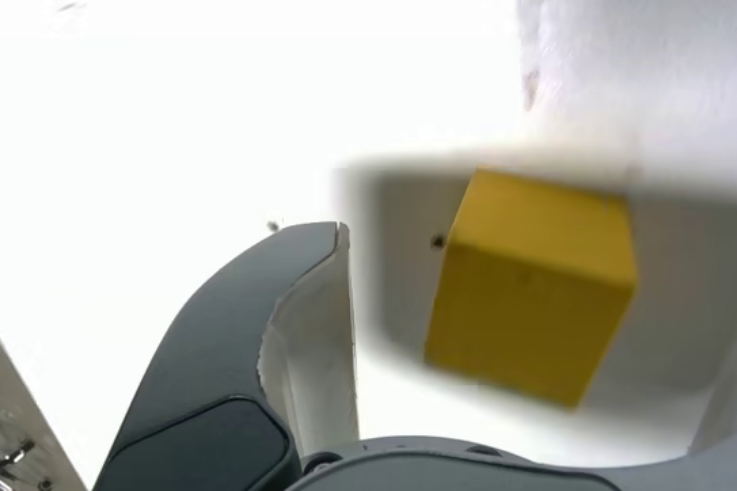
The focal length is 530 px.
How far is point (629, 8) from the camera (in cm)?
11.4
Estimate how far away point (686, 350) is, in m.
0.154
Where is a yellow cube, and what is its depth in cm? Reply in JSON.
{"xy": [539, 273], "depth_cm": 11.4}
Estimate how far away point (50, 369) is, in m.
0.305
